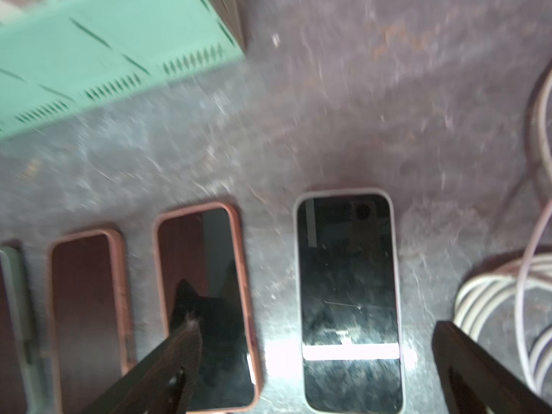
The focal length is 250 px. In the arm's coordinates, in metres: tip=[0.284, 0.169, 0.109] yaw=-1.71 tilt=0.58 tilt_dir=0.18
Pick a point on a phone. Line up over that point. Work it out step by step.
Phone: pixel (345, 244)
Going straight down, the gripper lands at: (339, 280)
Error right in the image ≈ 0.005 m
Error up in the image ≈ 0.025 m
Image right, in the arm's axes = (cos(yaw), sin(yaw)) = (cos(-1.71), sin(-1.71)) = (-0.139, -0.990)
Image up, in the arm's axes = (-sin(yaw), cos(yaw)) = (0.990, -0.139)
Move = error right × image right + error up × image up = 0.005 × (-0.139, -0.990) + 0.025 × (0.990, -0.139) = (0.024, -0.008) m
Goal = tip + move = (0.284, 0.169) + (0.024, -0.008) = (0.308, 0.161) m
Length of the move = √(0.024² + (-0.008)²) = 0.025 m
Lined up already (within 0.02 m)? 0.025 ≥ 0.02, so no
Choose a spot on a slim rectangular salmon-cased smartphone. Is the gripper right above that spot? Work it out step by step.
Slim rectangular salmon-cased smartphone: pixel (89, 310)
Going straight down, the gripper lands at: (339, 280)
Error right in the image ≈ -0.224 m
Error up in the image ≈ -0.035 m
Image right, in the arm's axes = (cos(yaw), sin(yaw)) = (cos(-1.71), sin(-1.71)) = (-0.139, -0.990)
Image up, in the arm's axes = (-sin(yaw), cos(yaw)) = (0.990, -0.139)
Move = error right × image right + error up × image up = -0.224 × (-0.139, -0.990) + (-0.035) × (0.990, -0.139) = (-0.004, 0.227) m
Goal = tip + move = (0.284, 0.169) + (-0.004, 0.227) = (0.280, 0.396) m
Length of the move = √((-0.004)² + 0.227²) = 0.227 m
Lined up (within 0.02 m)? 0.227 ≥ 0.02, so no
